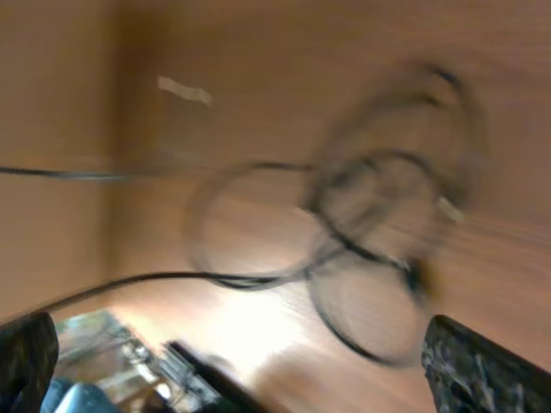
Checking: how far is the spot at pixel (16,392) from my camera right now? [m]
About 0.076 metres.
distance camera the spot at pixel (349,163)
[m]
Roughly 0.444 metres from the viewpoint.
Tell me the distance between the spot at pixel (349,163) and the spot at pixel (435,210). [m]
Estimated: 0.109 metres.
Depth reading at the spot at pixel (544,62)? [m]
Depth: 0.321 metres.
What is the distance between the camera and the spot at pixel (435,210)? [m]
Looks like 0.382 metres.
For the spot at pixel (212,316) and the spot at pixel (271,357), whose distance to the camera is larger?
That's the spot at pixel (212,316).
